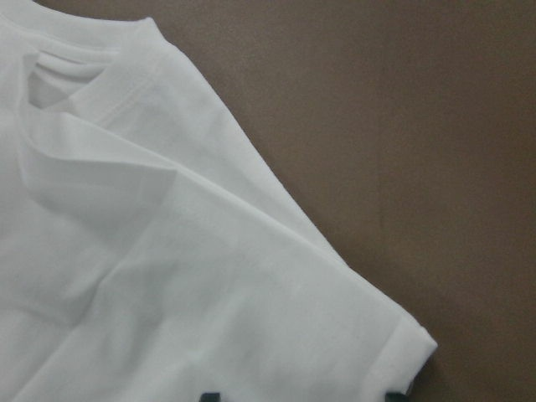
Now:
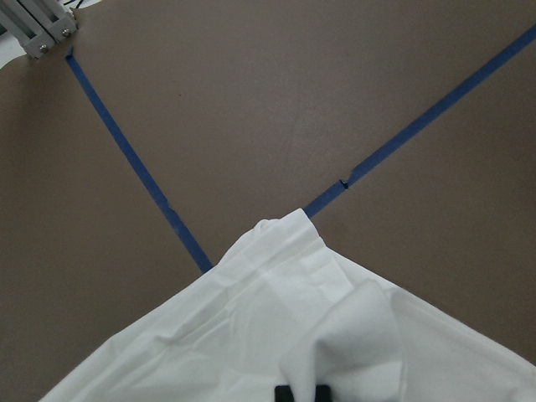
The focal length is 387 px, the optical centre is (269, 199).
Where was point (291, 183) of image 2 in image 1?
out of view
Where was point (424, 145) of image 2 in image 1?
out of view
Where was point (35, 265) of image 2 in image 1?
out of view
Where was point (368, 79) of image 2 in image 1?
out of view
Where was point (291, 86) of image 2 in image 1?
out of view
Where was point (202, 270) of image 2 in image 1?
out of view
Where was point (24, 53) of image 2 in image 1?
out of view
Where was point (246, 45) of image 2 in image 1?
out of view
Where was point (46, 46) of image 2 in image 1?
out of view
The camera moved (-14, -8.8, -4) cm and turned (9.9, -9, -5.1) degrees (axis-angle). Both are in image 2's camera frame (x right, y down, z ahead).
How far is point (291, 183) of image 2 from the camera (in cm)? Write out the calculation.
Same point in image 1: out of view, so can't triangulate
Depth by eye ≈ 31.7 cm
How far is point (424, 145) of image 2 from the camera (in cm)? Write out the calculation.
Same point in image 1: out of view, so can't triangulate
Depth by eye ≈ 30.2 cm
